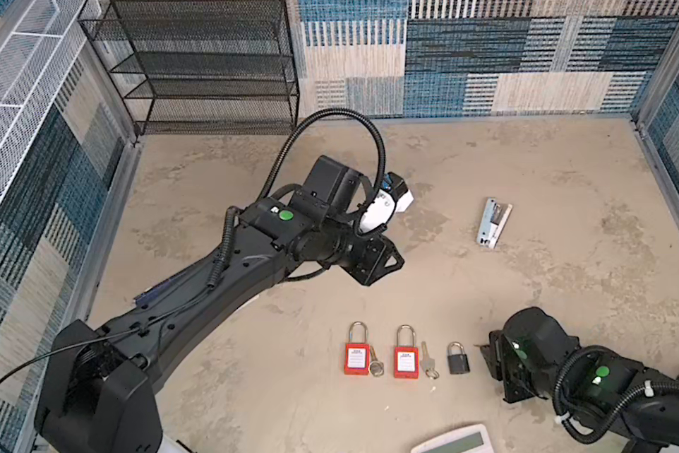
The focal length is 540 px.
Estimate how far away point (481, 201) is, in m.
1.08
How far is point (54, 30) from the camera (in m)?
0.91
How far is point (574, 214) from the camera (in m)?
1.06
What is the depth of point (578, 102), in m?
1.26
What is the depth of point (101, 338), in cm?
44.4
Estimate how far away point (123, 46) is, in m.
1.10
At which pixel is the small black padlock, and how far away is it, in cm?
(459, 362), 88.2 cm
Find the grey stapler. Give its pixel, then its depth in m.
(496, 214), 1.047 m
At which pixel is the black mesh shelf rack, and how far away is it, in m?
(193, 54), 1.132 m
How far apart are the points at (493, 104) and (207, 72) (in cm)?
65.4
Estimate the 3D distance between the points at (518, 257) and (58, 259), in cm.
84.8
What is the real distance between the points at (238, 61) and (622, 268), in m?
0.87
